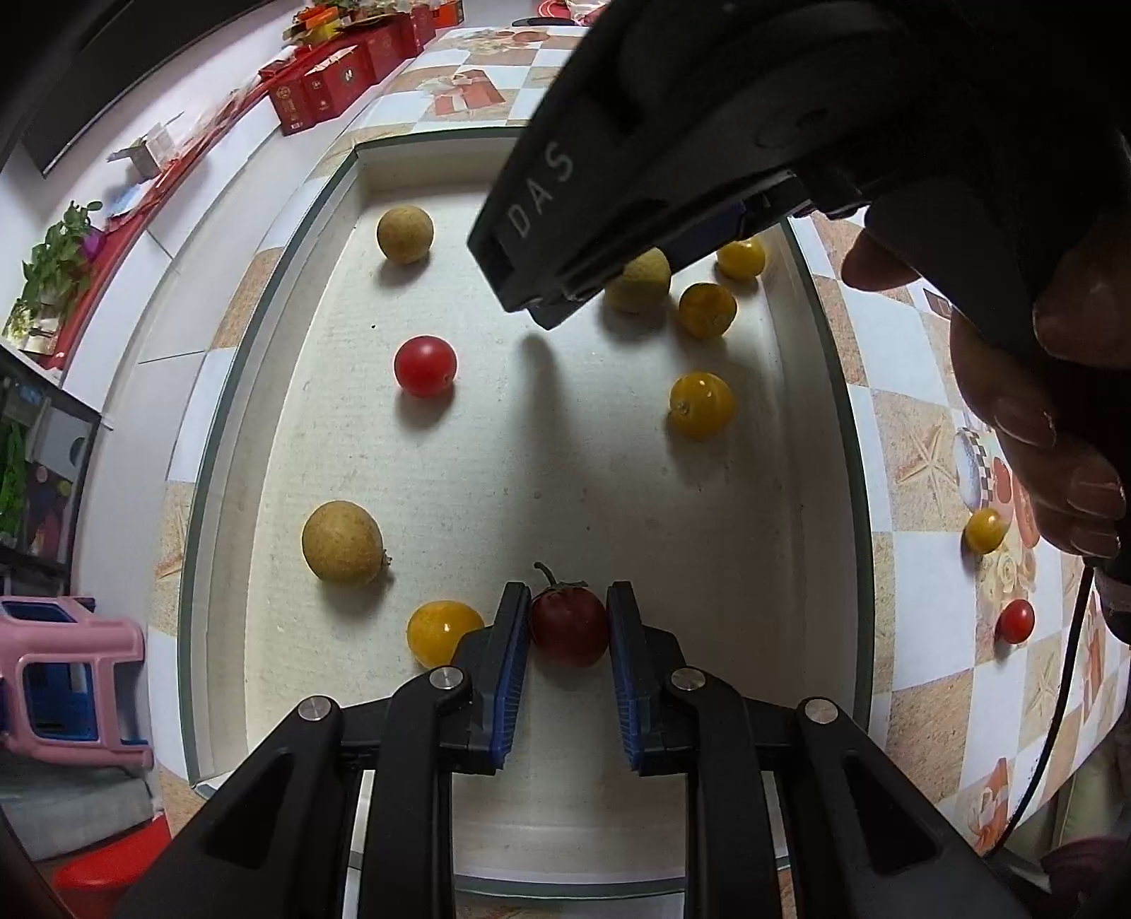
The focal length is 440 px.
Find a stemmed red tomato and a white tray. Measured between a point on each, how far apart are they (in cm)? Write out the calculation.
Stemmed red tomato: pixel (569, 628), depth ≈ 10.8 cm
White tray: pixel (234, 395), depth ≈ 11.7 cm
Gap in the image plane ≈ 13.5 cm
Depth gap = 11.7 - 10.8 = 0.9 cm
Straight-line distance = sqrt(gap in the image plane^2 + depth gap^2) = sqrt(13.5^2 + 0.9^2) = 13.5 cm
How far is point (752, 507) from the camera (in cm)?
14.1
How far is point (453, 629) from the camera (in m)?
0.111
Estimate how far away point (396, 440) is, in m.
0.142
